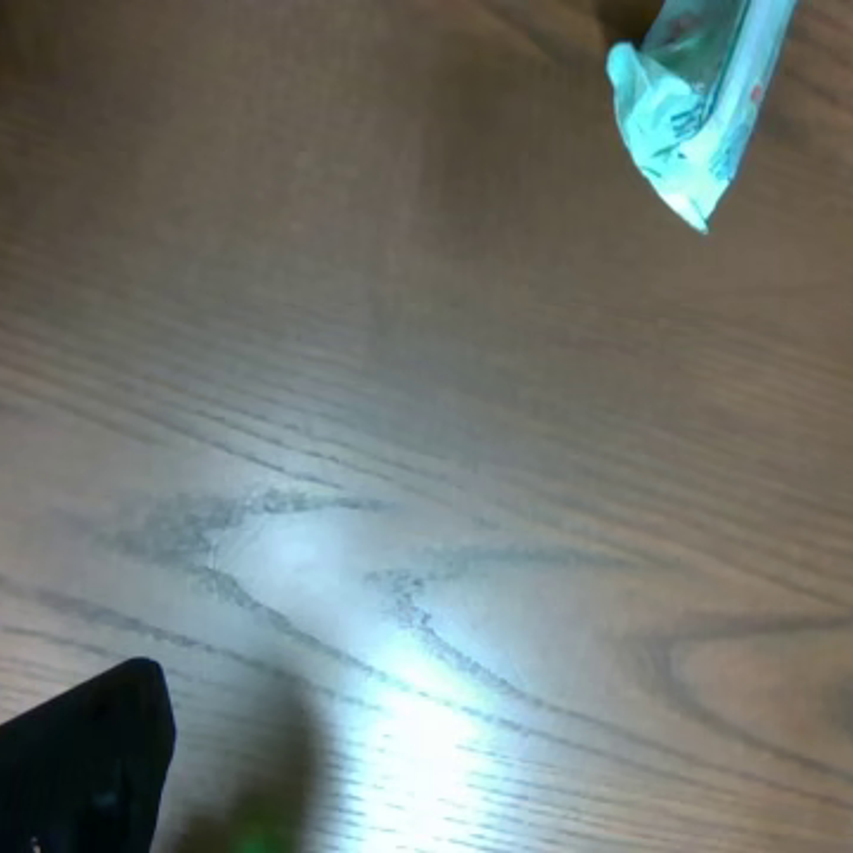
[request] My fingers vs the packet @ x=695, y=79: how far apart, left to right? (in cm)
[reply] right by 5.6 cm
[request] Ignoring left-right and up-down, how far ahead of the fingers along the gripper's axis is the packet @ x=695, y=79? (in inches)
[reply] 8.7 in
